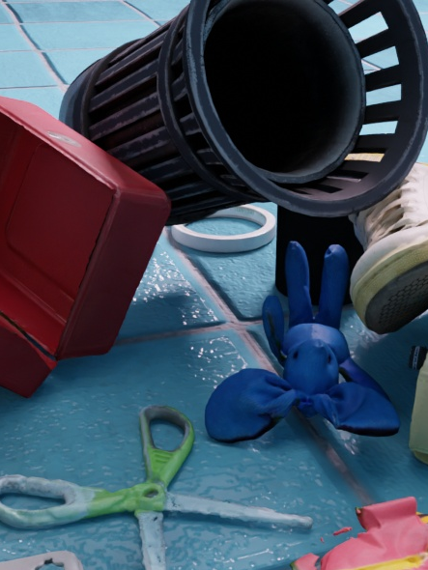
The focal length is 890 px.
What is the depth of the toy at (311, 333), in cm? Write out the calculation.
Edge pixels: (336, 245), (338, 429)
Actual span ≈ 11.4 cm
Span in the image = √((338 - 336)² + (429 - 245)²) = 184 px
Distance from the camera = focal length · actual span / span in the image = 890 · 11.4 / 184 = 55.1 cm
